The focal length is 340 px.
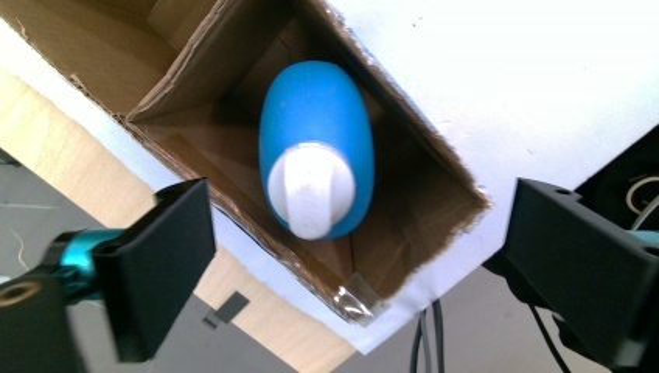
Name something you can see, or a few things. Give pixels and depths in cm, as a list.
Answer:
- blue bottle [314,143]: 13.0 cm

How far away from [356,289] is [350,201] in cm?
6.3

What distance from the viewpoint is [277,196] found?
0.132 metres

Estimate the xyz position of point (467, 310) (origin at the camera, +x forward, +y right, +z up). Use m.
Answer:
(1.195, 0.488, -0.439)

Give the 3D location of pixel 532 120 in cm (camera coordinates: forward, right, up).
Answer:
(30.9, 18.7, 6.1)

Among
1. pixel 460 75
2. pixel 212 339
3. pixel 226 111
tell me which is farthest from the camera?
pixel 212 339

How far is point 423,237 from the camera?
0.618ft

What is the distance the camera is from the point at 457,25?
288 mm

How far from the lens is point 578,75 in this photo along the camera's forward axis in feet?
0.974

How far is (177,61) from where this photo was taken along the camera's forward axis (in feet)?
0.482

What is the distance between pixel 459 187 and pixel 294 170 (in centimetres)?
11.2

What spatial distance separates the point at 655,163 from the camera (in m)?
0.430

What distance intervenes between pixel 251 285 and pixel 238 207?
9.79 inches

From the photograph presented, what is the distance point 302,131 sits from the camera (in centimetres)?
13.8

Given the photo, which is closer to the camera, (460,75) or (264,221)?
(264,221)

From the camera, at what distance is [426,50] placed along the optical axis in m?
0.295

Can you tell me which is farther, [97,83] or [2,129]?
[2,129]

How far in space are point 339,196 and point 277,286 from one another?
29.0cm
